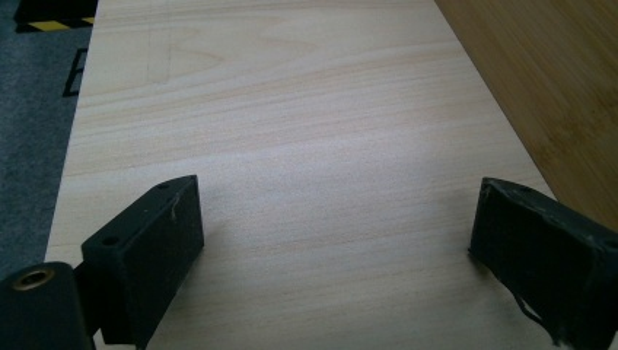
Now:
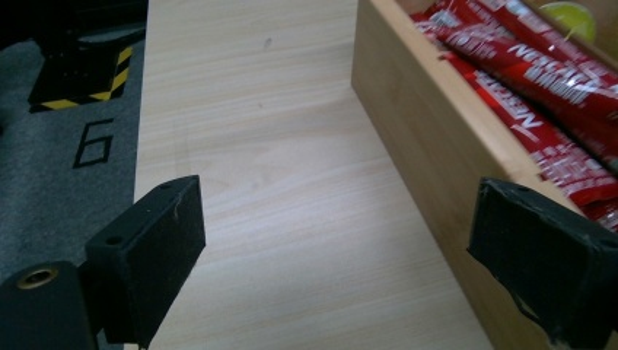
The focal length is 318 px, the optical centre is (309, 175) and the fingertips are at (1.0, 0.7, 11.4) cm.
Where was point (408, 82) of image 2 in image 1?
out of view
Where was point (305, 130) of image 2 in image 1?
[337, 1]
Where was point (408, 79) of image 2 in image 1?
out of view
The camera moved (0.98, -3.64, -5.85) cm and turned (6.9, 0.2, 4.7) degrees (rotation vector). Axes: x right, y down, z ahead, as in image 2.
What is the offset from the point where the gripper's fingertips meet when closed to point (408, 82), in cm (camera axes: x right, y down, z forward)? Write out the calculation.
In image 1: out of view, so can't triangulate
Depth by eye ≈ 16.0 cm
Right of the camera = (x - centre x) × depth / focal length = (408 - 309) × 16.0 / 318 = 5.0 cm
Down from the camera = (y - centre y) × depth / focal length = (82 - 175) × 16.0 / 318 = -4.7 cm
Offset = (right, down, depth) - fingertips = (5.0, -4.7, 16.0) - (1.0, 0.7, 11.4) = (4.0, -5.4, 4.6) cm
Between the fingers? no
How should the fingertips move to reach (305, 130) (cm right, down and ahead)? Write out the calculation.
In image 1: (337, 1)
Lens distortion: small
With the camera's turn undone = (337, 1) rotated by (-6.9, -0.2, -4.7) degrees = (322, 46)
Disparity in y = 46 - 130 = -84 px
Pixels from centre = 46 - 175 = -129 px
Depth = (focal length × move down - pixels from centre × move ahead) / disparity = (318 × (-3.64) - (-129) × (-5.85)) / (-84) = (-1157.52 - 754.65) / (-84) = -1912.17 / (-84) = 22.8 cm
Right of the camera = (x - centre x) × depth / focal length = (305 - 309) × 22.8 / 318 = -0.3 cm
Down from the camera = (y - centre y) × depth / focal length = (130 - 175) × 22.8 / 318 = -3.2 cm
Offset = (right, down, depth) - fingertips = (-0.3, -3.2, 22.8) - (1.0, 0.7, 11.4) = (-1.3, -3.9, 11.4) cm
Between the fingers? no
